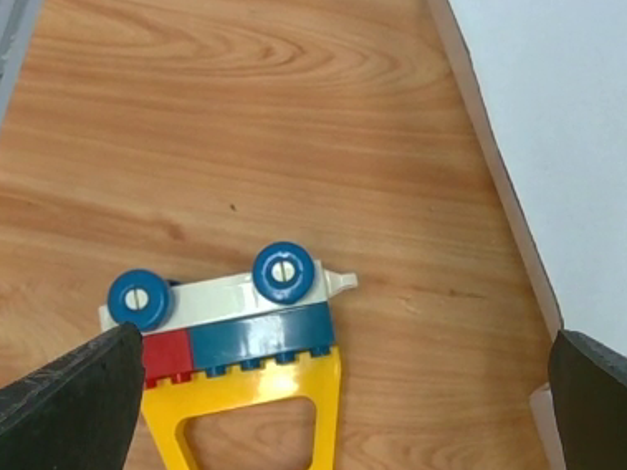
Operator: How far is the spot at (248,444) away from the spot at (591,328), in centimetres? Format: JSON
Robot: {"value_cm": 17.0}
Operator: What is the depth value of the spot at (619,95), in centimetres? Format: JSON
Robot: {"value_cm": 32.2}
Operator: Camera-to-spot at (540,260) range, in centimetres? Format: JSON
Robot: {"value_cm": 28.2}
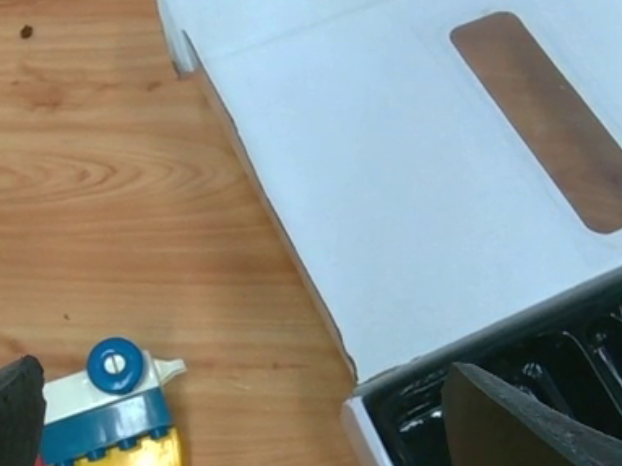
Operator: How far is the spot at (52,127) away from the spot at (536,236), in centimetres? Format: JSON
Robot: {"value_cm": 29.9}
Operator: What is the depth value of the spot at (119,408), in centimetres? Format: JSON
Robot: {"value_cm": 32.4}
Operator: Camera-to-spot at (233,367) range, in centimetres? Format: JSON
Robot: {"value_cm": 38.5}
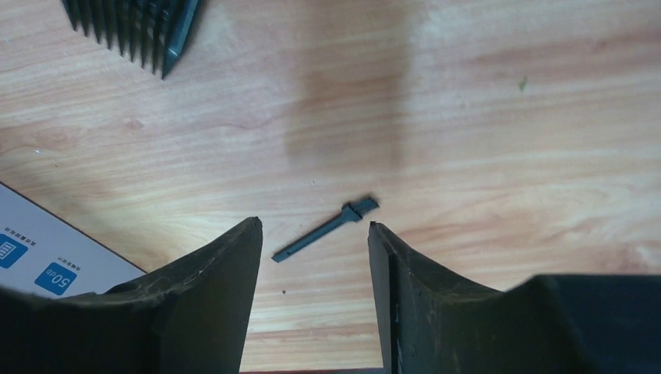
Operator: How far is the spot at (482,247) away from the spot at (183,248), in centimetres? Format: JSON
Robot: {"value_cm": 18.9}
Operator: What is the depth value of the spot at (482,247), in centimetres? Format: JSON
Robot: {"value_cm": 19.9}
Operator: Camera-to-spot at (504,220) range, in centimetres? Format: JSON
Robot: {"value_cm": 18.5}
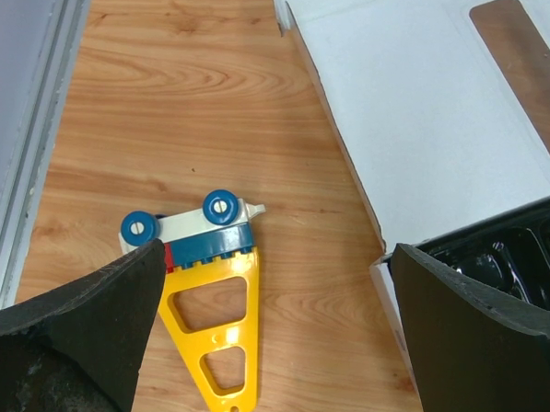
Operator: How far is the spot at (226,349) away from the spot at (439,180), in centimetres? Format: JSON
Robot: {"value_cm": 21.7}
Operator: What is the depth value of the spot at (89,338), in centimetres? Format: JSON
Robot: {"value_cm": 9.0}
Operator: Camera-to-spot at (495,311) range, in centimetres? Format: JSON
Robot: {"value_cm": 8.4}
